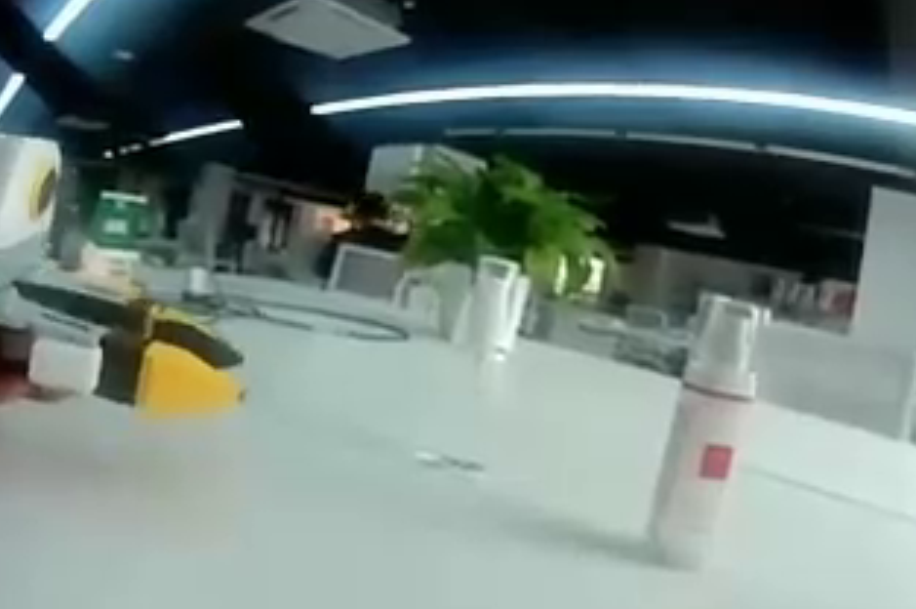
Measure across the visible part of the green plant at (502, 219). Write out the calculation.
Real size ≈ 34.4 cm
Endpoints: (398, 200), (602, 239)
Apparent size = √((602 - 398)² + (239 - 200)²) = 208 px
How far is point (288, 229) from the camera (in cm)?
462.5
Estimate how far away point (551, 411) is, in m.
0.598
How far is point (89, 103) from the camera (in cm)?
414.4
